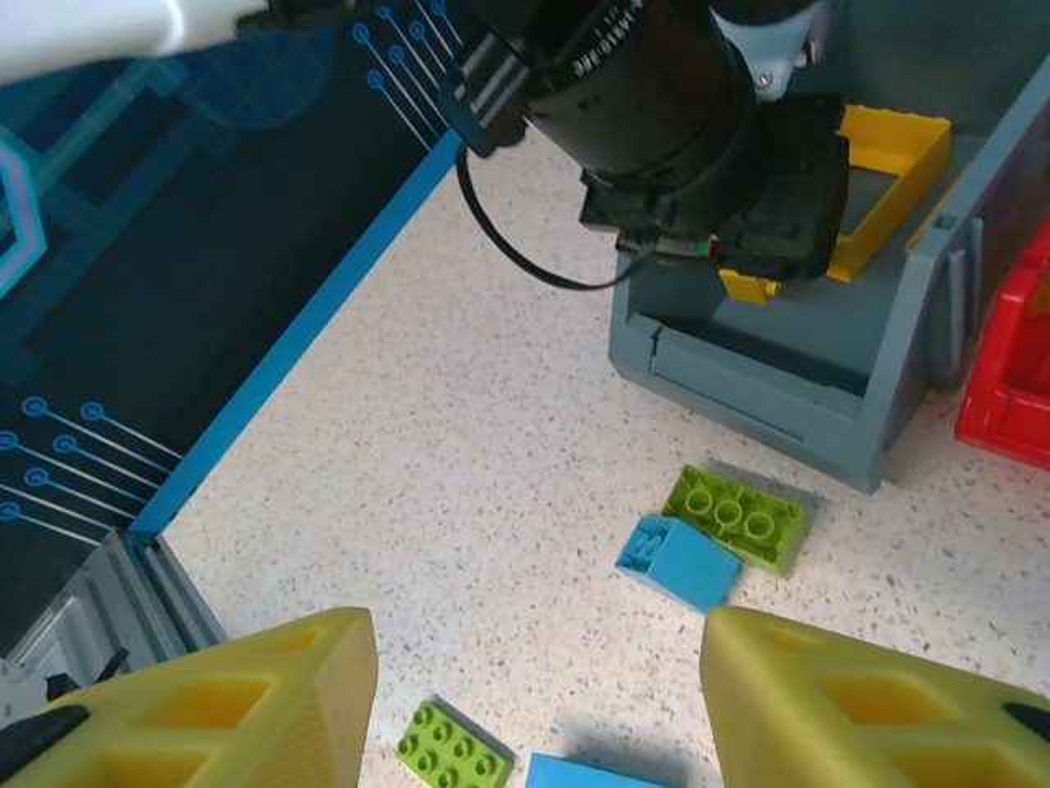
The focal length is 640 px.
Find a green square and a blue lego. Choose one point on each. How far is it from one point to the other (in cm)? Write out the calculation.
Green square: at (760, 526), depth ≈ 30.9 cm
Blue lego: at (668, 554), depth ≈ 30.1 cm
Gap in the image plane ≈ 4.8 cm
Depth gap = 30.9 - 30.1 = 0.8 cm
Total distance = √(gap in the image plane² + depth gap²) = √(4.8² + 0.8²) = 4.9 cm
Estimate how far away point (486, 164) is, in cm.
64.0
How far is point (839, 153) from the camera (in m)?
0.222
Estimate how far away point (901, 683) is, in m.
0.069
